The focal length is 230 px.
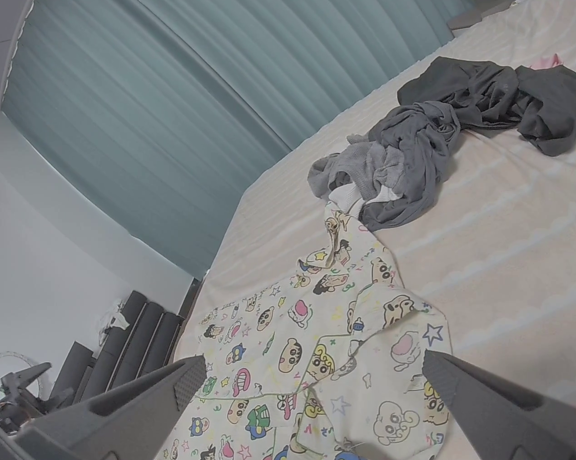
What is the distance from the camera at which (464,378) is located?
5.8 cm

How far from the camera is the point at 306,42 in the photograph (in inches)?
44.47

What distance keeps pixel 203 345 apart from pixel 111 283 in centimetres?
188.2

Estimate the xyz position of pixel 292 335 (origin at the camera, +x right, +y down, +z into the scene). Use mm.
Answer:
(6, 167, 351)

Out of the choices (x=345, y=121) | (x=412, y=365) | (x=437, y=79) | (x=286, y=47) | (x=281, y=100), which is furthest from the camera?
(x=281, y=100)

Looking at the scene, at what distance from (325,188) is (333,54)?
3.593ft

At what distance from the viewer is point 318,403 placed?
0.248 m

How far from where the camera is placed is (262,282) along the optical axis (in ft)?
1.832

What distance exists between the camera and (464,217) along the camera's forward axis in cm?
27.1

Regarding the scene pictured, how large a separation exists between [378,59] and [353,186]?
1240 millimetres

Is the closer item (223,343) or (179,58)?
(223,343)

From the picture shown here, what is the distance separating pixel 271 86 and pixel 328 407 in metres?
1.520

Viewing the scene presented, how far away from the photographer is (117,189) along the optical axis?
180.4cm

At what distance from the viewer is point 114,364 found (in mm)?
1417

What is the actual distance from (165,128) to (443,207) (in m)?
1.752

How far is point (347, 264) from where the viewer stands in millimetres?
367

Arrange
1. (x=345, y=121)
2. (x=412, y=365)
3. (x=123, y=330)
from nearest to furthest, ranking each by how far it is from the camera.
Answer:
(x=412, y=365)
(x=345, y=121)
(x=123, y=330)

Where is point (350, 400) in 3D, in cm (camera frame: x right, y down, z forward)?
(6.8, 19.5, 22.3)

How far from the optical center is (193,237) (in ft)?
6.896

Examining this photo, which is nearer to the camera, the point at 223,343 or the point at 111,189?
the point at 223,343

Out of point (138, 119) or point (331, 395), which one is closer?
point (331, 395)

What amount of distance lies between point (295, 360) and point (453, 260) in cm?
25.6

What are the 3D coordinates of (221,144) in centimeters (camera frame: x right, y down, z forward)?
(-46.0, -58.5, 155.0)
